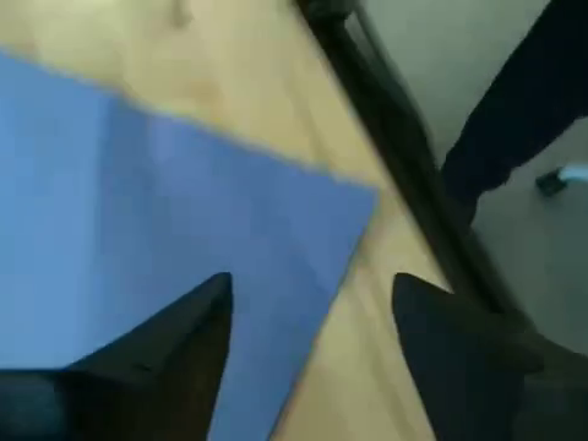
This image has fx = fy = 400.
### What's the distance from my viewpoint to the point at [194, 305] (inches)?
Maybe 3.2in.

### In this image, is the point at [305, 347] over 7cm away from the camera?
yes

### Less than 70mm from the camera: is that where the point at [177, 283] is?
no

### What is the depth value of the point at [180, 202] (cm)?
Maybe 17.2cm.

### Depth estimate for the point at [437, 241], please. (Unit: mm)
The point at [437, 241] sits about 164mm away.

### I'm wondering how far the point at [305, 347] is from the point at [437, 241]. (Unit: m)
My estimate is 0.068m.

